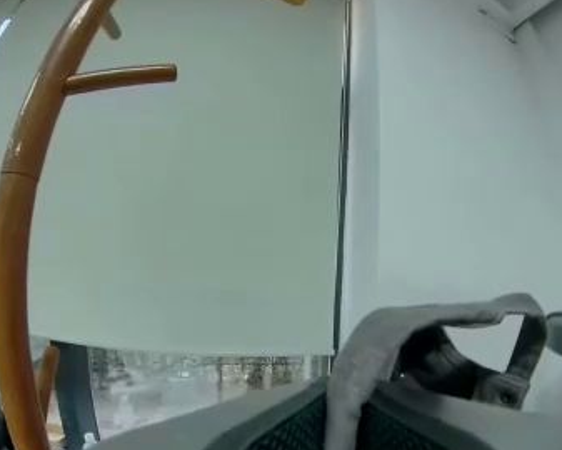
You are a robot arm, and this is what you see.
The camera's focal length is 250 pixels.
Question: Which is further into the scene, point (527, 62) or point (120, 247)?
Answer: point (527, 62)

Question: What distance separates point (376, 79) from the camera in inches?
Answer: 27.6

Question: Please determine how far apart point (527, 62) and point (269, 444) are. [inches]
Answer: 74.9

